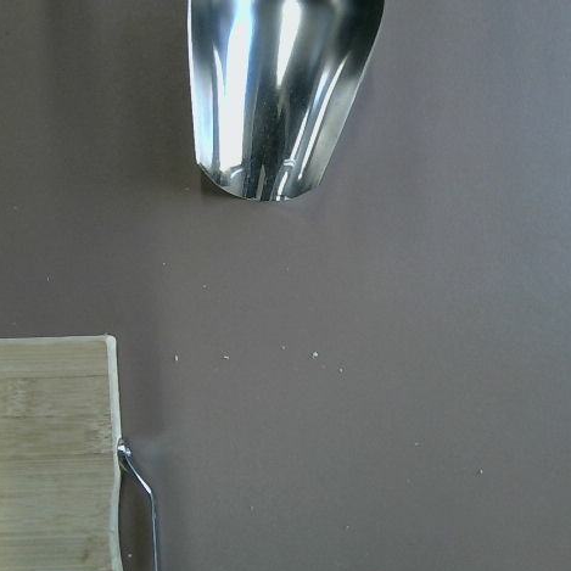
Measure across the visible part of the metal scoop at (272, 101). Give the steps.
Actual span ≈ 8.7 cm
Opposite edges: (190, 101), (354, 101)
Span in the image = 354 - 190 = 164 px
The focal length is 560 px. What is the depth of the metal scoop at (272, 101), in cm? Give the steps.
Depth = focal length × actual span / span in the image = 560 × 8.7 / 164 = 29.7 cm
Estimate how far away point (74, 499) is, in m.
0.32
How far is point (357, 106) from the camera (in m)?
0.32
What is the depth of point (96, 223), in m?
0.32
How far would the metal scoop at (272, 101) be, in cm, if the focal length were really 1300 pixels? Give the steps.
Depth = focal length × actual span / span in the image = 1300 × 8.7 / 164 = 69.0 cm
